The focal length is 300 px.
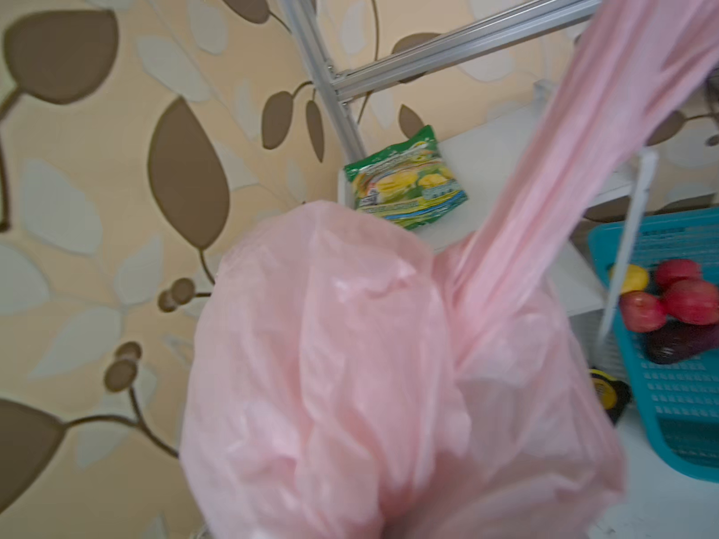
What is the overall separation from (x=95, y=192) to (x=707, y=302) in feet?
2.407

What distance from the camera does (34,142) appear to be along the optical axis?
0.763 feet

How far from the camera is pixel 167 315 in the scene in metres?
0.319

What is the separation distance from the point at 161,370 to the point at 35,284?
12.9cm

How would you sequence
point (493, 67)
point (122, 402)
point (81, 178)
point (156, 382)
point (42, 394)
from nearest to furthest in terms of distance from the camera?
point (42, 394) < point (81, 178) < point (122, 402) < point (156, 382) < point (493, 67)

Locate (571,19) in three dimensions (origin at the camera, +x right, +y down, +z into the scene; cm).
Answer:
(27.4, -30.2, 39.1)

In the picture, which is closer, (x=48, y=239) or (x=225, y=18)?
(x=48, y=239)

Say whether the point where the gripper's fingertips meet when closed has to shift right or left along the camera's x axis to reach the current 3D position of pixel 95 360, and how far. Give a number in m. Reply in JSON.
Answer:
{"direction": "left", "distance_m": 0.233}

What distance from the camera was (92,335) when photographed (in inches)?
10.34

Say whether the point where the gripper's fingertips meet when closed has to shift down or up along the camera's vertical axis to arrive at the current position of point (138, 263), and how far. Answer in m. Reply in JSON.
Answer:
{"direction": "up", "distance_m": 0.056}

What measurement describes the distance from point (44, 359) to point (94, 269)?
0.242 feet

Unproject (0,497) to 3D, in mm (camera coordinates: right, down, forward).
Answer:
(-261, 155, 216)

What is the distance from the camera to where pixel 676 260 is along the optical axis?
476mm

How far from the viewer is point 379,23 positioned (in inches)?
18.58

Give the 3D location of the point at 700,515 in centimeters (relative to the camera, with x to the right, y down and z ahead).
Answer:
(39.6, 26.7, 35.1)

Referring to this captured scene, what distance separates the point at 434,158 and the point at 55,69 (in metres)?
0.362

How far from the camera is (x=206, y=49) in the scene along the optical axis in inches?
14.35

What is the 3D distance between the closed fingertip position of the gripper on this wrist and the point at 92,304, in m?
0.289

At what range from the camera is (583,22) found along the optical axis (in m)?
0.399

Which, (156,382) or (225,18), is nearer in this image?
(156,382)

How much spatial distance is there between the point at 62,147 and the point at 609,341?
72.5 centimetres

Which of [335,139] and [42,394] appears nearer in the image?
[42,394]

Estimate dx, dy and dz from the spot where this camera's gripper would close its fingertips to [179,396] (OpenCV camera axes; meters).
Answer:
(-0.197, 0.080, 0.235)

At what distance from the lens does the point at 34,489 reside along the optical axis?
0.231 m

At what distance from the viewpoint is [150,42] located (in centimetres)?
30.8

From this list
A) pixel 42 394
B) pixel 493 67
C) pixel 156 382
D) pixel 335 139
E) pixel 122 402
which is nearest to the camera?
pixel 42 394

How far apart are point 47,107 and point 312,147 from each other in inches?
13.99
